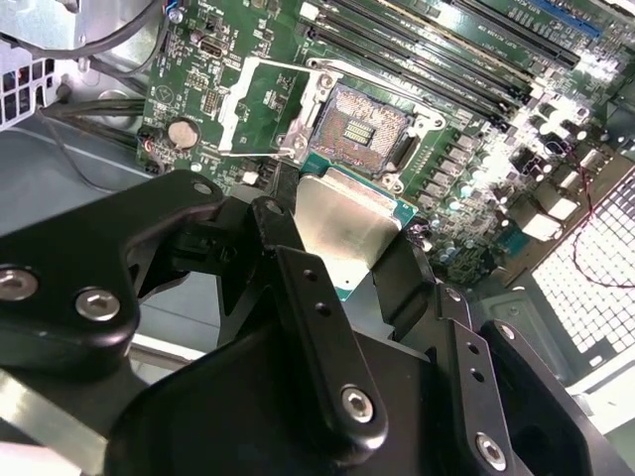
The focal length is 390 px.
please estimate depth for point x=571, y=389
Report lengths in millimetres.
That's 230 mm.
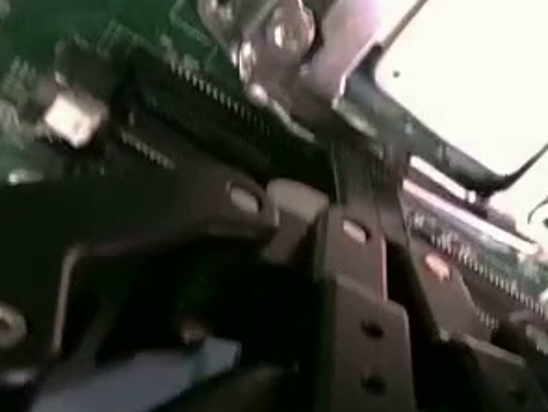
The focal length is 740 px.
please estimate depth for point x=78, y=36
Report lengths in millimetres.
That's 147 mm.
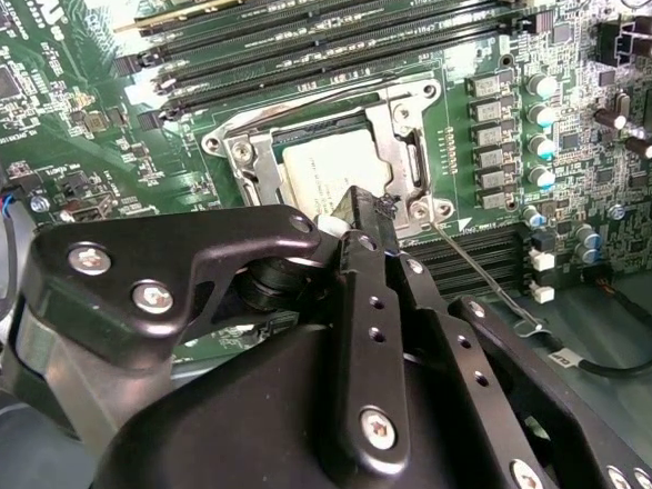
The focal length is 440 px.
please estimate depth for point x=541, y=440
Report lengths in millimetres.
That's 92 mm.
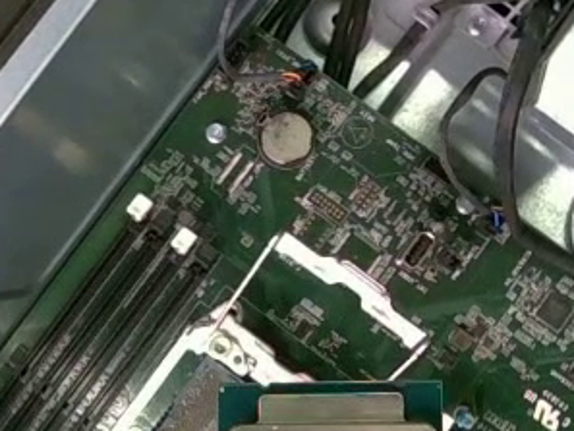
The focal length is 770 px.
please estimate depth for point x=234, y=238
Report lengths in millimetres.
That's 297 mm.
